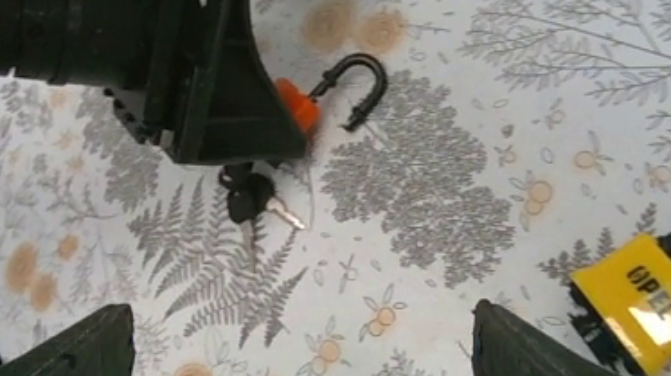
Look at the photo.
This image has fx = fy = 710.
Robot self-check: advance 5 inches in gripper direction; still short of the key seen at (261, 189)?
Yes.

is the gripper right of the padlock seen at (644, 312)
No.

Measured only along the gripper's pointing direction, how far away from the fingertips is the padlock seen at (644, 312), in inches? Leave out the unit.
2.5

